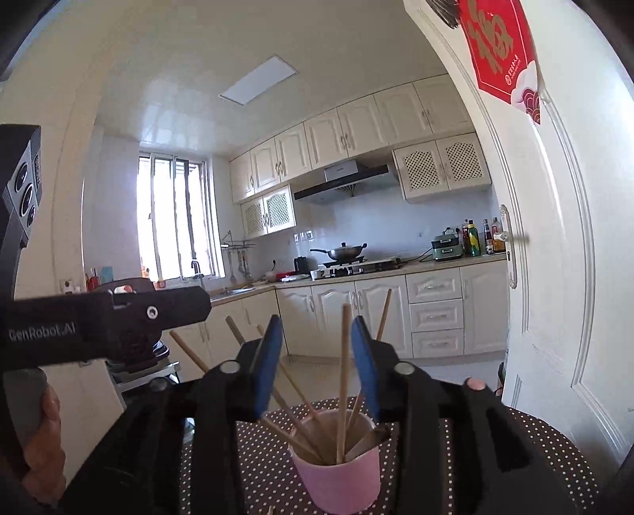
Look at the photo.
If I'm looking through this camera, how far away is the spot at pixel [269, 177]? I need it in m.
Around 2.409 meters.

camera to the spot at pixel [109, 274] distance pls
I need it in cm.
Around 142.3 centimeters.

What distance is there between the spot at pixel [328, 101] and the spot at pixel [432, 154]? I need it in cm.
Around 102.0 centimeters.

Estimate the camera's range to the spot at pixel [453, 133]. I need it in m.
Around 1.541 meters.

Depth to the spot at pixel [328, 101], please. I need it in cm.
Around 187.3 centimeters.

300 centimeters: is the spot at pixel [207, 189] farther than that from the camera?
No.

